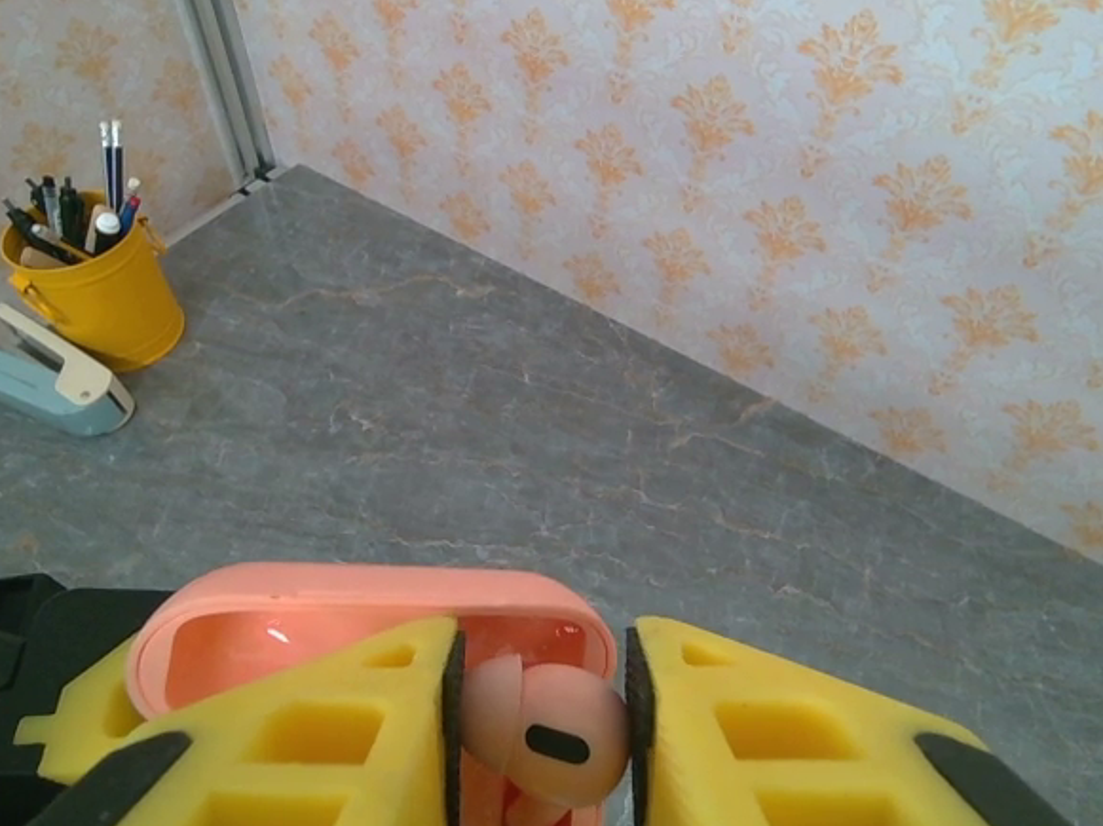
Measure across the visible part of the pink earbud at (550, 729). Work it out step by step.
Actual size ≈ 1.7 cm
Opposite edges: (485, 762), (618, 696)
Size in pixels = √((618 − 485)² + (762 − 696)²) = 148 px
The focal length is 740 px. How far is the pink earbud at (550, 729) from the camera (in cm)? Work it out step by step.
Depth = focal length × actual size / size in pixels = 740 × 1.7 / 148 = 8.5 cm
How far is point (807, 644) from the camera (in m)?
0.496
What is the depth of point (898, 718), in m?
0.065
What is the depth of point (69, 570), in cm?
50.4
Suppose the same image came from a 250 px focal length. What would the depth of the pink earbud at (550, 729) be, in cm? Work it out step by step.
Depth = focal length × actual size / size in pixels = 250 × 1.7 / 148 = 2.9 cm
